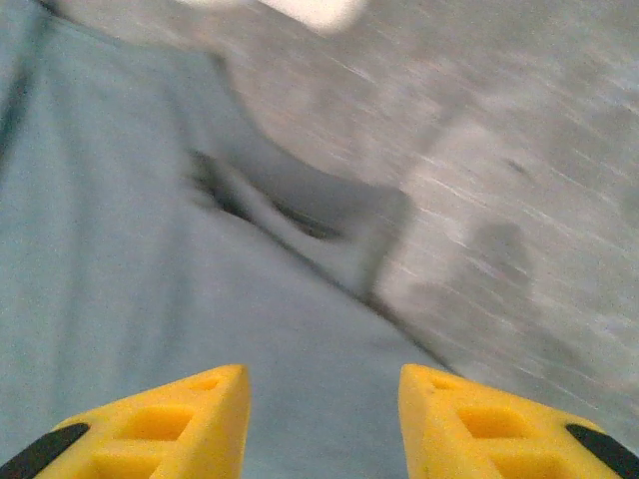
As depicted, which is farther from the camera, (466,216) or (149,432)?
(466,216)

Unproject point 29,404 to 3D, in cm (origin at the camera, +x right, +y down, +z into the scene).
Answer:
(-23.3, 13.3, 30.6)

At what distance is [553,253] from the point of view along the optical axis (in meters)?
0.169

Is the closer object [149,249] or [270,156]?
[270,156]

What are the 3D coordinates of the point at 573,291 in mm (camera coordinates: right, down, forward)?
(107, 24, 165)

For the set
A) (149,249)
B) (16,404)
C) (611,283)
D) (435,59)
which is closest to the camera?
(611,283)

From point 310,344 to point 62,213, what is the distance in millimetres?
225

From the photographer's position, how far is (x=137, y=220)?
0.872ft

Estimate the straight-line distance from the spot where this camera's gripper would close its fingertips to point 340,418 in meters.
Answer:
0.127

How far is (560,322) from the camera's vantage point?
0.167 metres

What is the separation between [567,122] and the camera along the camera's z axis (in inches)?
6.62

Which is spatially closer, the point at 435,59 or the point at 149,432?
the point at 149,432

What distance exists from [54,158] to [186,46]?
0.477ft

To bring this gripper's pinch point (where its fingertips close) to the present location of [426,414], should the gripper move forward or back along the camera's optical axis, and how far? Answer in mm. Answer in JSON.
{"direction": "back", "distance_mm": 23}

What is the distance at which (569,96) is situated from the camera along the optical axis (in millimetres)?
168

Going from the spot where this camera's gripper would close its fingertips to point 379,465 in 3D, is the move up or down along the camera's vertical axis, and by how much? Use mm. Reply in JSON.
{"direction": "down", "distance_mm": 81}

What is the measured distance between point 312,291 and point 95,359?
18.1 centimetres

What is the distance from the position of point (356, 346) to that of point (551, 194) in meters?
0.117

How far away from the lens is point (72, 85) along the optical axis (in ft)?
0.974

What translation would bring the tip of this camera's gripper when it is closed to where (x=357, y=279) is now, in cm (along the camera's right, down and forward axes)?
(1.7, -1.2, 11.0)

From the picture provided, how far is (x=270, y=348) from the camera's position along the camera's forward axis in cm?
22.2

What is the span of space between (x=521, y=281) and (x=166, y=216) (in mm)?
211

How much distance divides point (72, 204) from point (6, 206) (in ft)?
0.274

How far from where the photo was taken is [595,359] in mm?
162

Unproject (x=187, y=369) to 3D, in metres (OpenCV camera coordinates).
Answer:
(-0.086, 0.084, 0.245)

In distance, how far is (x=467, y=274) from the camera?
18.2 centimetres

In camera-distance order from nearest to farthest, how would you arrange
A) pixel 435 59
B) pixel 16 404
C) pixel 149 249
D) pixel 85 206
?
pixel 435 59
pixel 149 249
pixel 85 206
pixel 16 404
